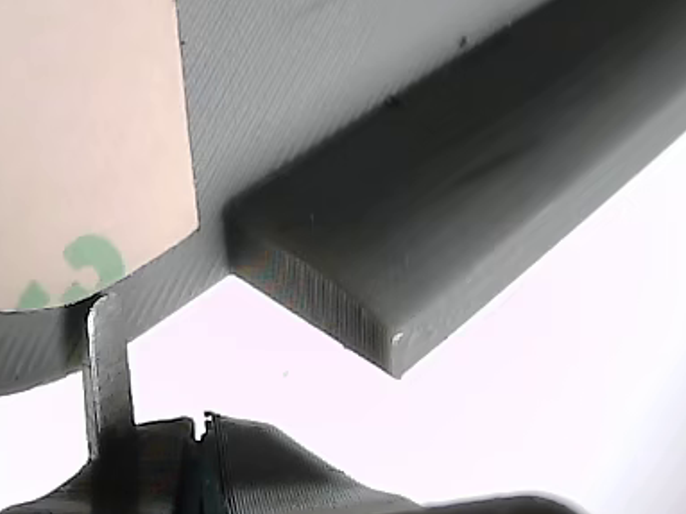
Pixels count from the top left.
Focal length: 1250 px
I want to know how far the raised bar at pixel <527, 140> is from the camera. Give it in centimeters. about 12.6 centimetres
Is the point at <491, 459> farther from the camera than the point at <518, 176>? Answer yes or no. yes
Tell me the distance from the viewpoint to the point at <18, 156>. Give it in centimeters. about 9.2 centimetres
Determine the additional camera distance of the point at <677, 246> over the point at <640, 36>. Give it in centimeters. about 25.5 centimetres
